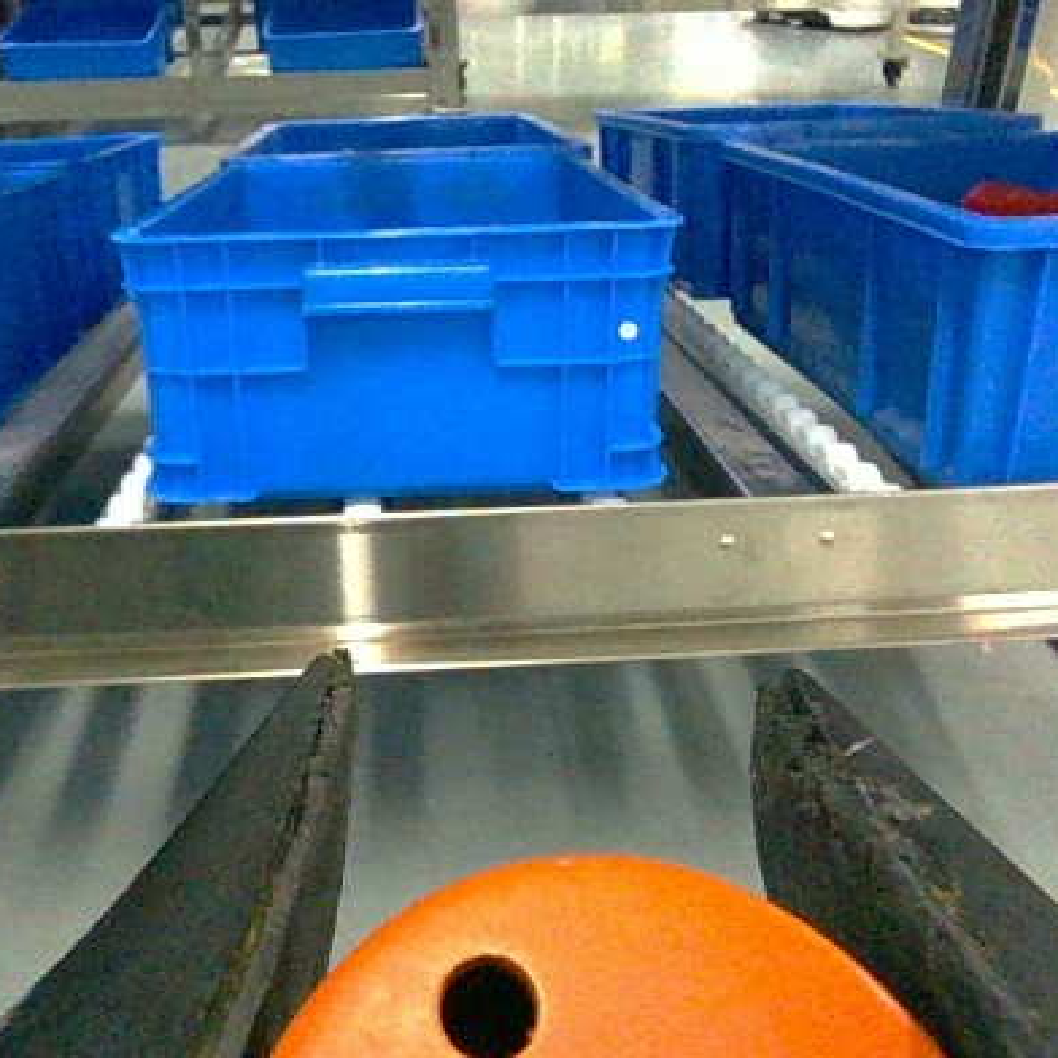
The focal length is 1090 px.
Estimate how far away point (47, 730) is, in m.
0.97
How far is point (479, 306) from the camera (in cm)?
59.2
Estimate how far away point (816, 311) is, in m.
0.84
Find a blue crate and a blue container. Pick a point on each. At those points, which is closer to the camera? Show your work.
Blue crate: pixel (392, 322), depth ≈ 61.1 cm
Blue container: pixel (667, 152), depth ≈ 110.9 cm
Comparison: 61.1 < 110.9
Closer: blue crate
